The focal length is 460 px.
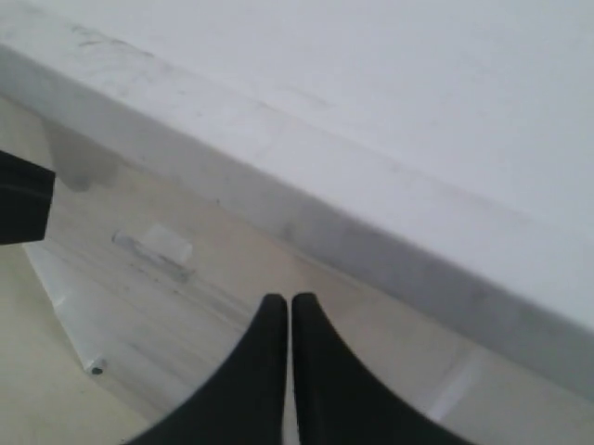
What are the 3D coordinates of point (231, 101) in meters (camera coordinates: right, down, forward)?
(-0.014, -0.022, 0.103)

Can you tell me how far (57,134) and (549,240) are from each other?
0.134 m

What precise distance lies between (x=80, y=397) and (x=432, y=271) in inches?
10.76

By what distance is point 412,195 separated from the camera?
87mm

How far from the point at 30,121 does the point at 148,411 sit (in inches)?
7.92

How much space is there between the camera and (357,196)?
85 mm

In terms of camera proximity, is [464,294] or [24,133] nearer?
[464,294]

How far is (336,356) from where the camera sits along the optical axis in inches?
3.31

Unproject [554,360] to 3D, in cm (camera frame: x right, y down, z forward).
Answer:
(4.4, 2.7, 7.9)

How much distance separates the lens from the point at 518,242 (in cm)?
8.1

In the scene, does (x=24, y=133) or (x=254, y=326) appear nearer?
(x=254, y=326)

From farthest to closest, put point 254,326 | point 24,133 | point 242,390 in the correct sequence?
1. point 24,133
2. point 254,326
3. point 242,390

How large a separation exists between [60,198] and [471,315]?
14.5 centimetres

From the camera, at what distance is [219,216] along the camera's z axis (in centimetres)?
12.4

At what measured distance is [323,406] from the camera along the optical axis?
68 mm

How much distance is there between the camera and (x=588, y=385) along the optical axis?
7.9 centimetres

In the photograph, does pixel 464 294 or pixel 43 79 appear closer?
pixel 464 294

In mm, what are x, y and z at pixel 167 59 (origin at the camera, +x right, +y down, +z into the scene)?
(-31, -35, 112)

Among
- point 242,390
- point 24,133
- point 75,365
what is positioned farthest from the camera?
point 75,365

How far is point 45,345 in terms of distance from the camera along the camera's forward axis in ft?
0.985

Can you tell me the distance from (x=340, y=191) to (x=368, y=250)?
0.49 inches

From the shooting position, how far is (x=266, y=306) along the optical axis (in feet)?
0.349
